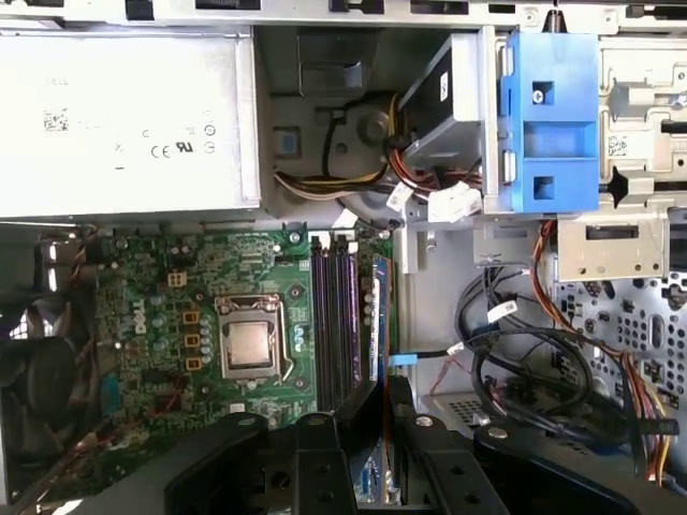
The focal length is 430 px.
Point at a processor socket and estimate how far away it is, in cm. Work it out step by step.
Pixel: (253, 346)
Endpoints: (249, 295), (258, 379)
Span in the image = √((258 - 249)² + (379 - 295)²) = 84 px
Actual span ≈ 6.8 cm
Depth = focal length × actual span / span in the image = 430 × 6.8 / 84 = 34.8 cm
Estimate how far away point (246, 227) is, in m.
0.340
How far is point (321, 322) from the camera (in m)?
0.340
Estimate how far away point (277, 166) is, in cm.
34.2
